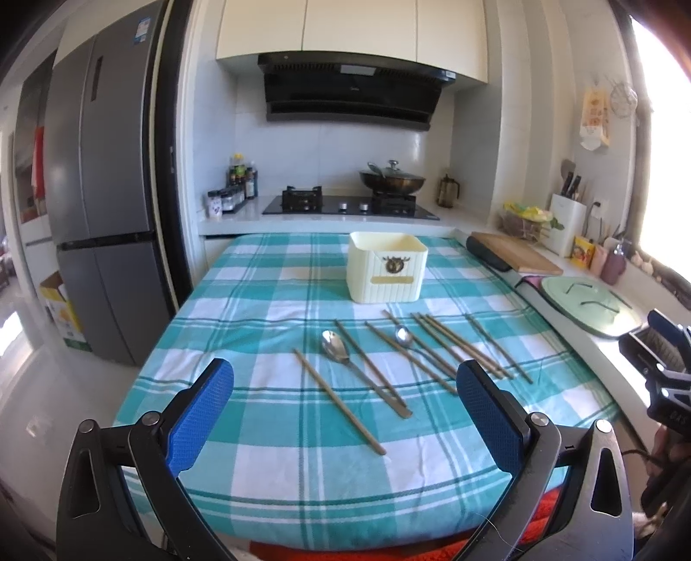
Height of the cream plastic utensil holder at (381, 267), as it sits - 120 mm
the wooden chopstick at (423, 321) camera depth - 536 mm
